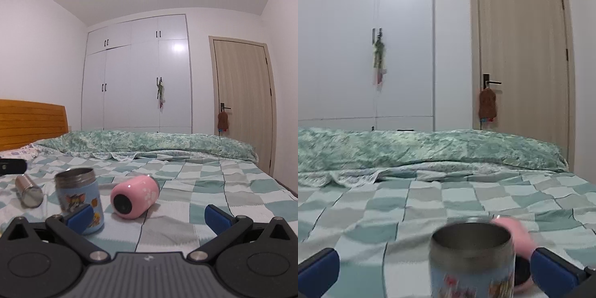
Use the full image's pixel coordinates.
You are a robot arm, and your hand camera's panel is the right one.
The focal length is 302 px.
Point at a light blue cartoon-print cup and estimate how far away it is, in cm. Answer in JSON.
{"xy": [472, 280], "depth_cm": 24.7}
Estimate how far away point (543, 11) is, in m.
2.283
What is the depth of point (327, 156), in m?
1.157
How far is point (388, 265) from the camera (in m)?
0.451
